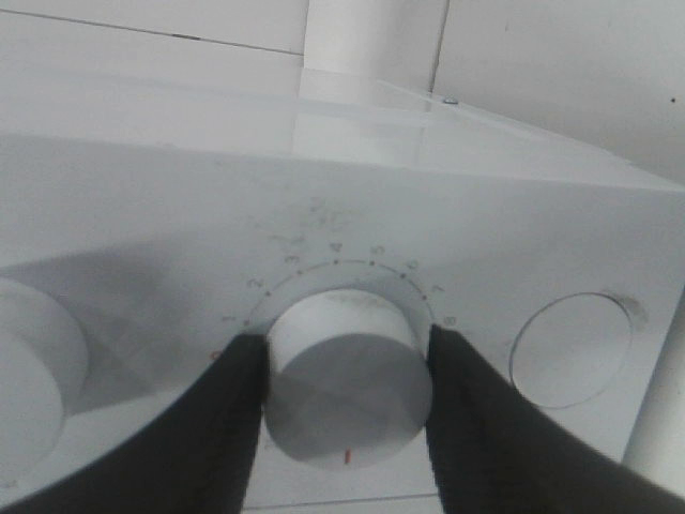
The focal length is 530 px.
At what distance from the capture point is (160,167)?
10.5cm

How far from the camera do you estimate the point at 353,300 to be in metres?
0.116

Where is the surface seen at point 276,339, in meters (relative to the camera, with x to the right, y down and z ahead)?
(-0.014, 0.022, 0.114)

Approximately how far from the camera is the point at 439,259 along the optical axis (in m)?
0.124

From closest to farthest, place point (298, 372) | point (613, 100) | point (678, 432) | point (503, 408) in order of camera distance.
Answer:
point (503, 408), point (298, 372), point (678, 432), point (613, 100)

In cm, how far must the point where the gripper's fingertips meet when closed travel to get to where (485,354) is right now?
3.9

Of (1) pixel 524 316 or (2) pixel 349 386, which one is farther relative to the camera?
(1) pixel 524 316

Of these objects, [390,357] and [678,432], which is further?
[678,432]

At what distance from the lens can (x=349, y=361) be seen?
0.106 metres

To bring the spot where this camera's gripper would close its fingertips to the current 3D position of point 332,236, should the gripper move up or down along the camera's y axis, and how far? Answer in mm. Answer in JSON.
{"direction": "up", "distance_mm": 31}

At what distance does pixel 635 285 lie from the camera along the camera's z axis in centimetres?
13.8

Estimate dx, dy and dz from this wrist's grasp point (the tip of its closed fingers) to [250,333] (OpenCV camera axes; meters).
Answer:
(-0.021, -0.009, 0.001)

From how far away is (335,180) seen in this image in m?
0.112

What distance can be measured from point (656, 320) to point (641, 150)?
2.65 inches

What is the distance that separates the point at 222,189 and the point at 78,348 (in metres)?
0.044

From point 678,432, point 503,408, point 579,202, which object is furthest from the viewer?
point 678,432

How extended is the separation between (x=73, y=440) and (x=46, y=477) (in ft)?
0.039

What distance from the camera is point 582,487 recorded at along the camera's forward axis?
0.064m

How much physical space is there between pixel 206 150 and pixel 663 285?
0.389 feet

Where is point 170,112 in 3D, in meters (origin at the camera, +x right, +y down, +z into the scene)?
(-0.044, -0.032, 0.137)

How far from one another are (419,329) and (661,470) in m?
0.102

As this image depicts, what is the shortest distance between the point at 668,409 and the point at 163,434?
0.155 metres

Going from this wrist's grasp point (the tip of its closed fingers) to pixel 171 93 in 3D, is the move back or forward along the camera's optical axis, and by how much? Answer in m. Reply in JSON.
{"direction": "forward", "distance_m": 0.050}

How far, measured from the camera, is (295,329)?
0.111 m

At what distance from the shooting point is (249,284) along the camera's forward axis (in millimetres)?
117

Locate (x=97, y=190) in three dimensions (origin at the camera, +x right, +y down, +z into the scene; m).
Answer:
(-0.047, -0.009, 0.104)

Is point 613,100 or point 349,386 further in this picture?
point 613,100
